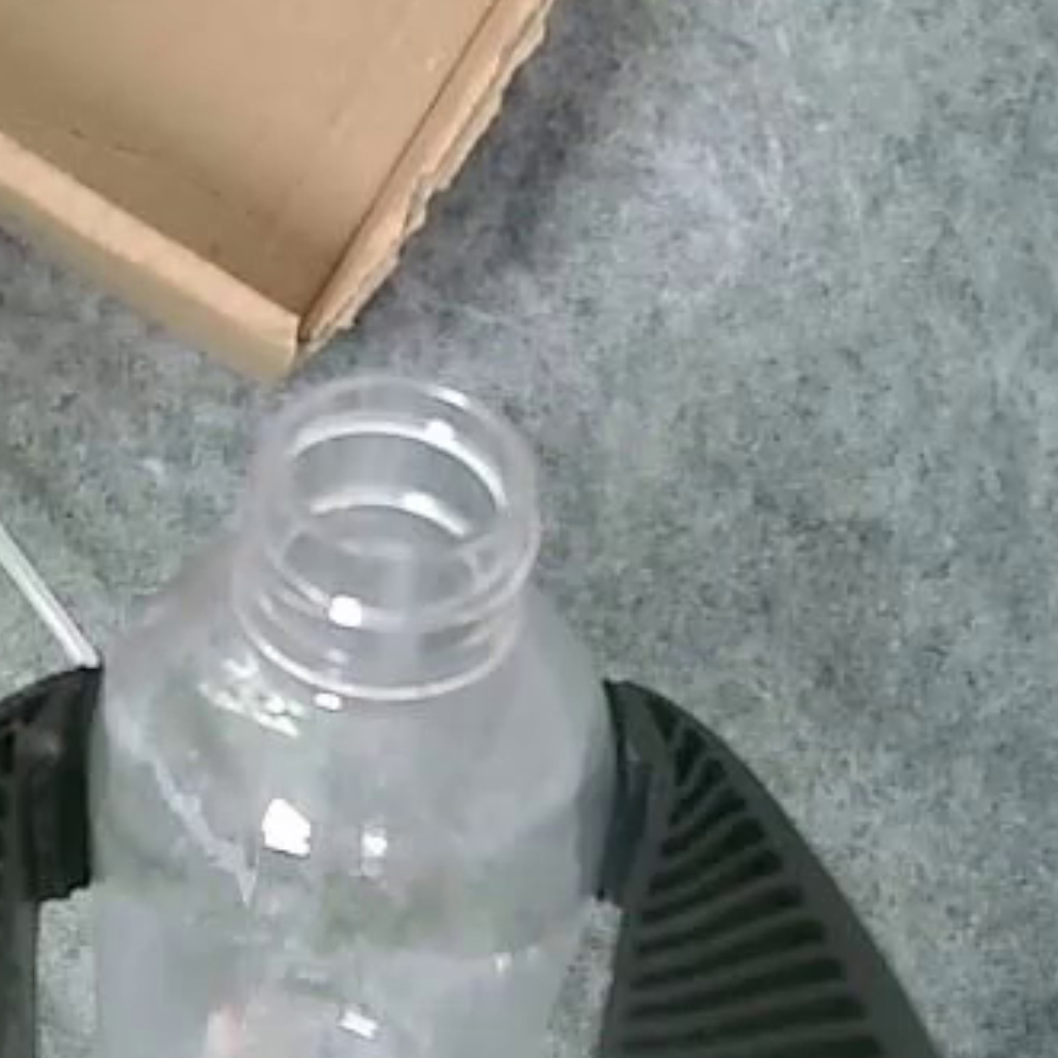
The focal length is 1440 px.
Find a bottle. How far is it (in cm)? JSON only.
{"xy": [356, 762], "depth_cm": 11.9}
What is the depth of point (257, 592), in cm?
12.0
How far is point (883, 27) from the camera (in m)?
0.226
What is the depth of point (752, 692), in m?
0.222
